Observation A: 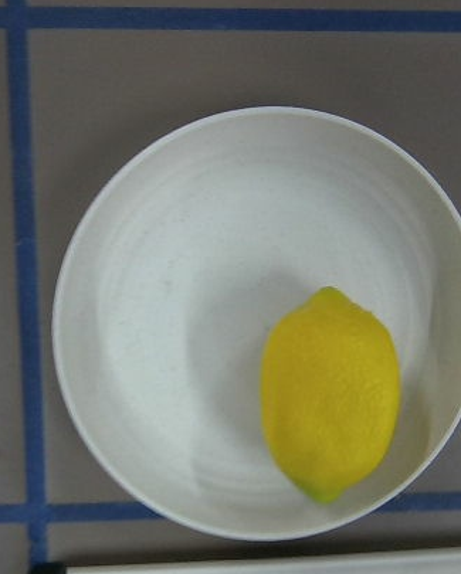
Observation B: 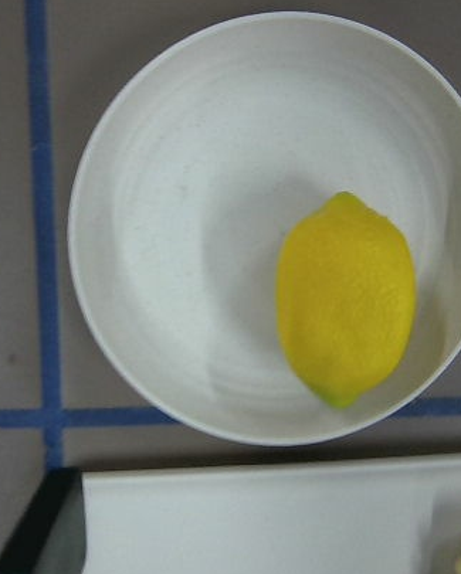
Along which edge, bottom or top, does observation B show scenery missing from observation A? bottom
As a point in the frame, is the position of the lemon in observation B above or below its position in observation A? above
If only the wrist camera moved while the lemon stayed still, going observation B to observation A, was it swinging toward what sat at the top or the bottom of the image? the top
